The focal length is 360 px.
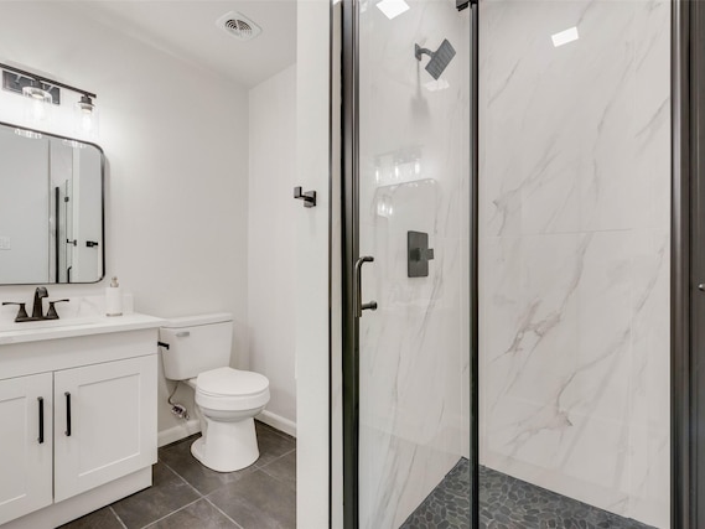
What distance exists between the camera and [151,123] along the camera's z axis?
2226 millimetres

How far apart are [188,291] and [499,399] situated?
1.94 m

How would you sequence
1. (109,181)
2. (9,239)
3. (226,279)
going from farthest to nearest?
(226,279), (109,181), (9,239)

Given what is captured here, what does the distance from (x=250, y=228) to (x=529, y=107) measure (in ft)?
6.48

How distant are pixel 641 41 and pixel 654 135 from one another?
13.3 inches

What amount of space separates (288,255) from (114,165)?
3.55 feet

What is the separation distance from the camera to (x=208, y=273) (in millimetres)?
2503

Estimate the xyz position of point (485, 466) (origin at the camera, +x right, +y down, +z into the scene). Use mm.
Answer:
(574, 870, 1538)

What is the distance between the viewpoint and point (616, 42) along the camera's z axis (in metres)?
1.30

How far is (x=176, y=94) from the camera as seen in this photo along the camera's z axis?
7.67ft

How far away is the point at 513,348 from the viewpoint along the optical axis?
1.56m

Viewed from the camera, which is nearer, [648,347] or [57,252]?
[648,347]

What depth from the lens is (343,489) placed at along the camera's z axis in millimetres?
1084

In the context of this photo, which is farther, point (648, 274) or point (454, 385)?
point (454, 385)

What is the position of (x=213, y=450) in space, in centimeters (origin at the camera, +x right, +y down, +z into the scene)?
(-75, 101, 201)

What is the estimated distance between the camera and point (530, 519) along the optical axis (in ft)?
4.48

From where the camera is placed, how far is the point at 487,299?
5.27 feet

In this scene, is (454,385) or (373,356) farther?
(454,385)

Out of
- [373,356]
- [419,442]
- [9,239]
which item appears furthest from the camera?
[9,239]

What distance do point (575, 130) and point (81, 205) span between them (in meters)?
2.37

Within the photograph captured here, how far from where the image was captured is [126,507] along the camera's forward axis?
169 cm

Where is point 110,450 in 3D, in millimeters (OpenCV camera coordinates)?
(-1085, 838, 1687)

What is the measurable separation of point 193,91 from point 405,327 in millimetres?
2159
